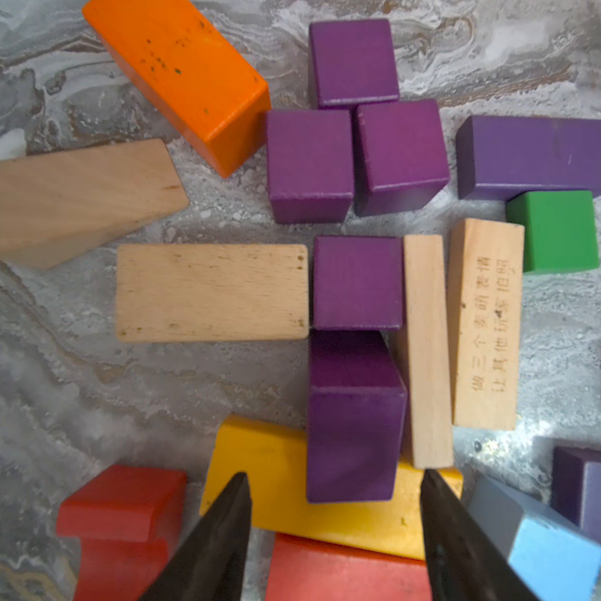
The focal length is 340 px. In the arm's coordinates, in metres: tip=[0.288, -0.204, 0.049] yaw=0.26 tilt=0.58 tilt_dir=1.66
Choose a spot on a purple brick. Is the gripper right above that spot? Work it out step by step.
Purple brick: pixel (353, 415)
Where the gripper would land: (333, 470)
Offset right in the image ~ 0.005 m
Offset up in the image ~ 0.016 m
Image right, in the arm's axes = (cos(yaw), sin(yaw)) = (cos(0.26), sin(0.26)) = (0.966, 0.257)
Image up, in the arm's axes = (-sin(yaw), cos(yaw)) = (-0.257, 0.966)
Move = offset right * image right + offset up * image up = 0.005 * (0.966, 0.257) + 0.016 * (-0.257, 0.966) = (0.001, 0.017) m
Goal = tip + move = (0.288, -0.204) + (0.001, 0.017) = (0.289, -0.187) m
Length of the move = sqrt(0.001**2 + 0.017**2) = 0.017 m
Lined up (within 0.02 m)? 0.017 < 0.02, so yes
